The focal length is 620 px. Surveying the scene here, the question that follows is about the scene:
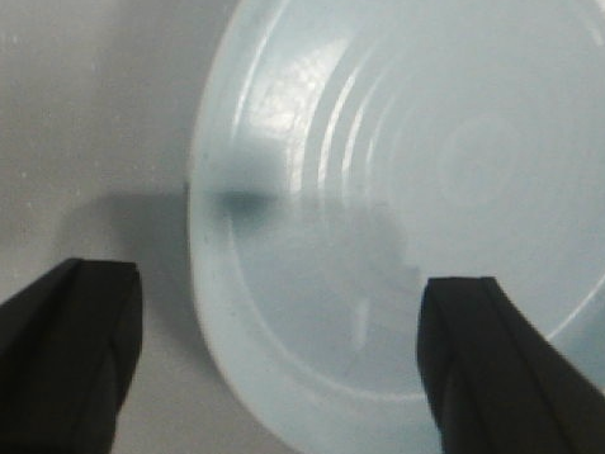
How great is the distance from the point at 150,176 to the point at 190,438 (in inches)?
3.16

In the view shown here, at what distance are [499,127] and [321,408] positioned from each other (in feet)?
0.33

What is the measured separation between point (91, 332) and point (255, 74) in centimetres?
7.8

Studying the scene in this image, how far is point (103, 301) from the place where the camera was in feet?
0.33

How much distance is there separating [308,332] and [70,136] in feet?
0.28

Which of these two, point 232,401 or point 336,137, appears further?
point 232,401

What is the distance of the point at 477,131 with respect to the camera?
0.19 m

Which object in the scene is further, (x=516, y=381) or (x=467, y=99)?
(x=467, y=99)

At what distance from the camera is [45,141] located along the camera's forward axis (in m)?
0.14

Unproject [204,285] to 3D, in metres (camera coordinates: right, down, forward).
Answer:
(-0.024, 0.015, 0.158)

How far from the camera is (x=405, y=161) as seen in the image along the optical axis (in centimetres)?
17.7

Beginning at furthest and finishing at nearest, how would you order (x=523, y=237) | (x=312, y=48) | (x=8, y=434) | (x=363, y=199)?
(x=523, y=237) → (x=363, y=199) → (x=312, y=48) → (x=8, y=434)

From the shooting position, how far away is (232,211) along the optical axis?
0.16 meters

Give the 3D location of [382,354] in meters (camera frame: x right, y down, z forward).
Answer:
(0.025, 0.039, 0.199)

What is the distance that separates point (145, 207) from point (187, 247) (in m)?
0.02

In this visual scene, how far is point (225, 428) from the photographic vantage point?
0.19 m

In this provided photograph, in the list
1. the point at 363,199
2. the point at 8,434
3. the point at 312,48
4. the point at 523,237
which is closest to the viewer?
the point at 8,434

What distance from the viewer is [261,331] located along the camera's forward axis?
175 mm

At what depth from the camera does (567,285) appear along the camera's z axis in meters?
0.22

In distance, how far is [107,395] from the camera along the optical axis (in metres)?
0.09

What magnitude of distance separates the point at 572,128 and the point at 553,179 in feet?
0.06

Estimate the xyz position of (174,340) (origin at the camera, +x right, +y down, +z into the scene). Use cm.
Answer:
(-3.5, 3.0, 17.1)

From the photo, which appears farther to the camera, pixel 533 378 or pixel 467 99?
pixel 467 99
